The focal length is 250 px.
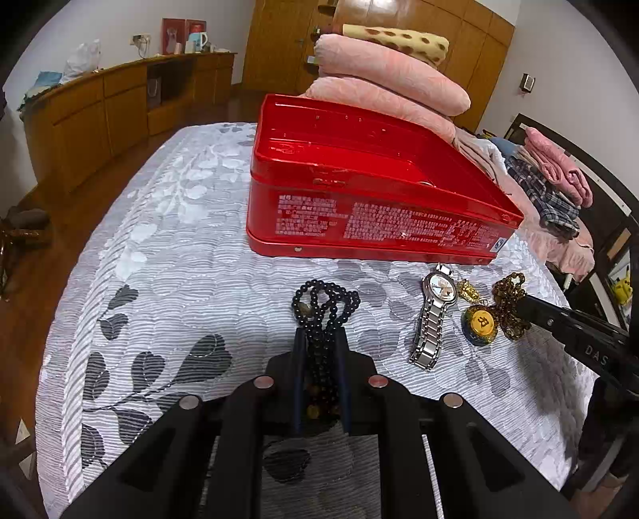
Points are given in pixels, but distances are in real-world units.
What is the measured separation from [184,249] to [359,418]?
145mm

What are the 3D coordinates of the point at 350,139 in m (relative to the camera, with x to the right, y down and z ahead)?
(0.044, -0.191, 0.314)

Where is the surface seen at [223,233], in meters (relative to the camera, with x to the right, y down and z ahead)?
(-0.069, -0.028, 0.165)

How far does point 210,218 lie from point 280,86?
3851 millimetres

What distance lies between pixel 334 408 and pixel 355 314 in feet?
0.194

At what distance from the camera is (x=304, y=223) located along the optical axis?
0.472ft

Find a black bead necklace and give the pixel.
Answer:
(326,300)

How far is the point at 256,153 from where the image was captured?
0.372 ft

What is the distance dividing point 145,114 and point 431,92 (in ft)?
5.501

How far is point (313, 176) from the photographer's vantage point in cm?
12.0

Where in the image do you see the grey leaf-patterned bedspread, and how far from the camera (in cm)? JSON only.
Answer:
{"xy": [168, 256], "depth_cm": 14.1}

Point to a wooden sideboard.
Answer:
(100,116)

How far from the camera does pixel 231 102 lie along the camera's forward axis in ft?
7.011

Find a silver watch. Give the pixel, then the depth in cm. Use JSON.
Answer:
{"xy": [433, 315], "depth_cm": 14.9}

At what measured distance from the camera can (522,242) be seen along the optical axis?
28.6 centimetres

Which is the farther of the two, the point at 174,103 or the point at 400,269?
the point at 174,103

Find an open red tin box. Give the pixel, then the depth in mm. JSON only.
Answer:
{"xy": [360, 208], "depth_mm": 140}

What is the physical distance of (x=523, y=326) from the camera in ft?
0.497

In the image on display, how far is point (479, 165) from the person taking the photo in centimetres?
73.5

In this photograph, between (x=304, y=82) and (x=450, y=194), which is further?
(x=304, y=82)

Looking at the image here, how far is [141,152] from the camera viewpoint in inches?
43.44
